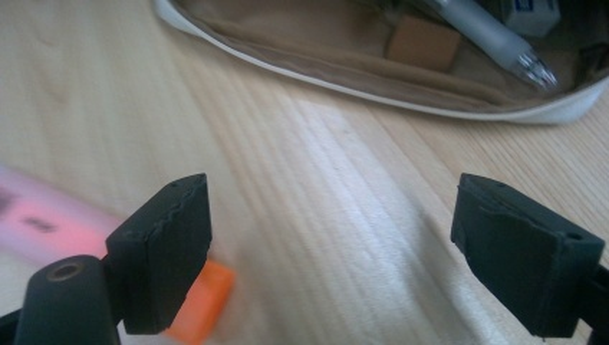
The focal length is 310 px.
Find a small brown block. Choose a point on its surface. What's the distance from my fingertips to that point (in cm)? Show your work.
Where the fingertips would meet: at (328, 190), depth ≈ 11.2 cm
Small brown block: at (424, 43), depth ≈ 13.1 cm
Forward = object depth - fingertip depth = 13.1 - 11.2 = 1.9 cm
Right of the fingertips ≈ 4.2 cm
Down from the fingertips ≈ -6.1 cm
Distance = √(forward² + right² + down²) = √(1.9² + 4.2² + (-6.1)²) = 7.6 cm
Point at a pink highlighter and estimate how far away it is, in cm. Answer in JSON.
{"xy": [53, 229], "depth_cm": 9.8}
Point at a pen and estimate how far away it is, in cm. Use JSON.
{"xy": [504, 46], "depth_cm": 12.5}
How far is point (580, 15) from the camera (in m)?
0.136
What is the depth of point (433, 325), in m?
0.099
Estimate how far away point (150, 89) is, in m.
0.144
